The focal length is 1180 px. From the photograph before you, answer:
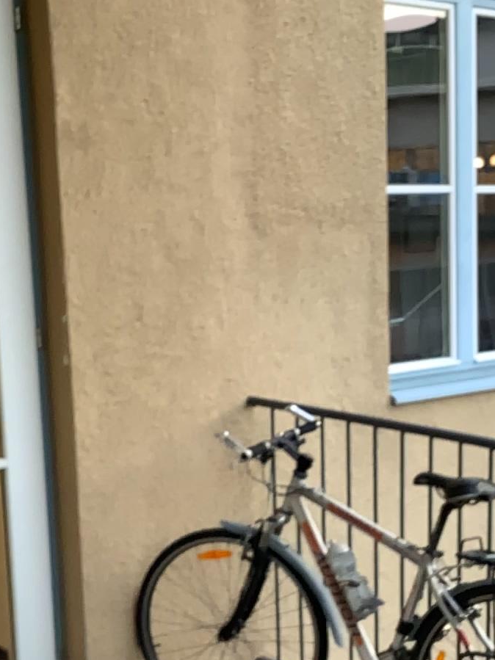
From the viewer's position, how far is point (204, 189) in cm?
406

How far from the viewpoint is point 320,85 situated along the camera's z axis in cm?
434

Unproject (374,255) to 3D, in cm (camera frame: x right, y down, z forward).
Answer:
(48, -28, 448)

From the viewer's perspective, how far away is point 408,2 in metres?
4.85

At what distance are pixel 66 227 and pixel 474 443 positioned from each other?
1.46 meters

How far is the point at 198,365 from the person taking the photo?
4.08 metres

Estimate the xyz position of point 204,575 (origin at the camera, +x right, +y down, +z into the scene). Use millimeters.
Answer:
(-148, 842, 4033)

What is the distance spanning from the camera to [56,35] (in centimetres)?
369

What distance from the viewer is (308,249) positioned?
435 cm

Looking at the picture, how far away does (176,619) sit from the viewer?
4037 millimetres

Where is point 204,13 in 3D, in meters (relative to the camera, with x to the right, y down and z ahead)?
(-0.14, -1.06, 4.03)

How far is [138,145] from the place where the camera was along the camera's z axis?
3.91 metres

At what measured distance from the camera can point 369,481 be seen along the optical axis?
424 centimetres

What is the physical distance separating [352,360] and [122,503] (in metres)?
1.08
